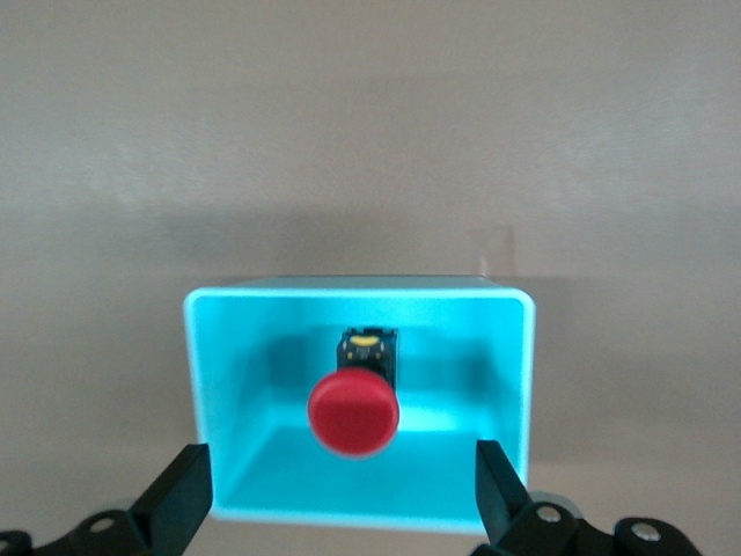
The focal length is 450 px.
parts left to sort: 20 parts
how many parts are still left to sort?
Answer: 20 parts
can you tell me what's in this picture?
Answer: a bright blue plastic bin on a plain greyish-beige surface holds a red mushroom-style button with a black base, with two black gripper fingers reaching in from the bottom.
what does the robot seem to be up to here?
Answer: it looks like it's picking up or placing a red button in a blue bin.
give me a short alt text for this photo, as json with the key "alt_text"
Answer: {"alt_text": "a red push button with a black base in a bright blue bin, seen between two black gripper fingers"}
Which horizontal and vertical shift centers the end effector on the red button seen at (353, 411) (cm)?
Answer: Right 0.2 centimeters / up 0.9 centimeters.
